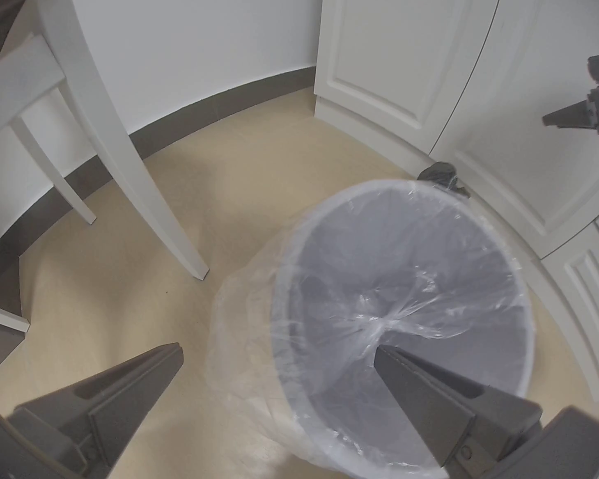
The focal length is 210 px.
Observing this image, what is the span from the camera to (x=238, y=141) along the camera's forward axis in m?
0.585

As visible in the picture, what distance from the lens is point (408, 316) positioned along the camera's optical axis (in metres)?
0.225

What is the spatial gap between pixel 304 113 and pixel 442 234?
68.8 cm

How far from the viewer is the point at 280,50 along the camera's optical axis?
607 millimetres

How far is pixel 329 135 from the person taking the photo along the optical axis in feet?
2.094

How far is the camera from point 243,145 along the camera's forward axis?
0.575m

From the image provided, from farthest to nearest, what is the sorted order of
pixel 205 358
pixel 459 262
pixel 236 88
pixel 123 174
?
1. pixel 236 88
2. pixel 205 358
3. pixel 459 262
4. pixel 123 174

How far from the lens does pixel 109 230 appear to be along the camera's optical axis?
0.388 m

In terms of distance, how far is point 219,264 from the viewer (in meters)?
0.381

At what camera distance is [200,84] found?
1.669ft

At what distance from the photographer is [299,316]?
125 mm

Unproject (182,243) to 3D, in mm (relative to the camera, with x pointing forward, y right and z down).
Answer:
(268, -162, 5)

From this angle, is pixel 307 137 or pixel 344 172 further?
pixel 307 137

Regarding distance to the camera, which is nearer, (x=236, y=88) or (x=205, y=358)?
(x=205, y=358)

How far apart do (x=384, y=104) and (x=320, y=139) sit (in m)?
0.215

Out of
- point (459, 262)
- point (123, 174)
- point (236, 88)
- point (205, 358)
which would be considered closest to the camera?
point (123, 174)

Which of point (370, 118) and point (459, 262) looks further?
point (370, 118)

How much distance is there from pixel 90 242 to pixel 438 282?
0.679m

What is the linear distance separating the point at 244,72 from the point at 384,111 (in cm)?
47.0

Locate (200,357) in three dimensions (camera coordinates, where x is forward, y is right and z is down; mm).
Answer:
(293, -158, 193)

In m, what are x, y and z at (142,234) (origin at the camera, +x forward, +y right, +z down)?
(0.394, -0.347, -0.012)

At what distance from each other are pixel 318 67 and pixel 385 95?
22.7 centimetres

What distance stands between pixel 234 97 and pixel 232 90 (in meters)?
0.031
